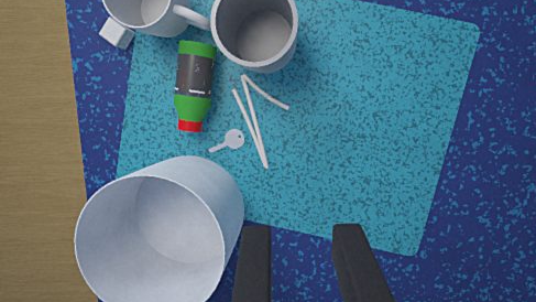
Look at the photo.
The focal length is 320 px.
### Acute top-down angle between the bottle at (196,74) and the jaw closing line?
81 deg.

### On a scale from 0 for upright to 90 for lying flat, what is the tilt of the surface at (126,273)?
0 deg.

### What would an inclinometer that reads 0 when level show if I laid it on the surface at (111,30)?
0 deg.

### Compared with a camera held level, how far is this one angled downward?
80 deg.

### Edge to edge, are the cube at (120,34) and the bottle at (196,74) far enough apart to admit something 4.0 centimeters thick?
Yep.

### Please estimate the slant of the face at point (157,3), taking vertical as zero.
90 deg.

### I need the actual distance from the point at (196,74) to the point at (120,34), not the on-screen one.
11.4 centimeters.

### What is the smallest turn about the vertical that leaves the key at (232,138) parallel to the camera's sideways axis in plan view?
16 deg.

